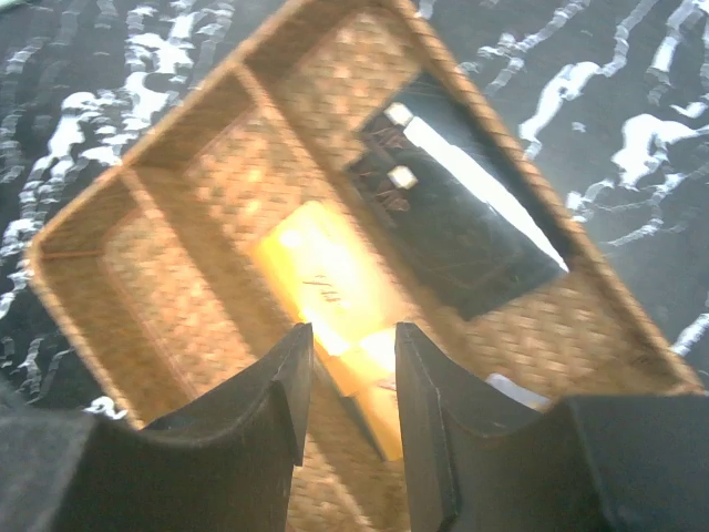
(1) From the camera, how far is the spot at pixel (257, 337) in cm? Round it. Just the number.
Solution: 27
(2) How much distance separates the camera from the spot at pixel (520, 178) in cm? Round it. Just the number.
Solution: 27
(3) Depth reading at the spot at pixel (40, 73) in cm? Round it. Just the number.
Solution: 34
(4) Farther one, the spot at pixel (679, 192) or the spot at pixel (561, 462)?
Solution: spot at pixel (679, 192)
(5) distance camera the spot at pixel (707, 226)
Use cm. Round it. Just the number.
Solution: 25
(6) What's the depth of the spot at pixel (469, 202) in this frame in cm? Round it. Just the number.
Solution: 27
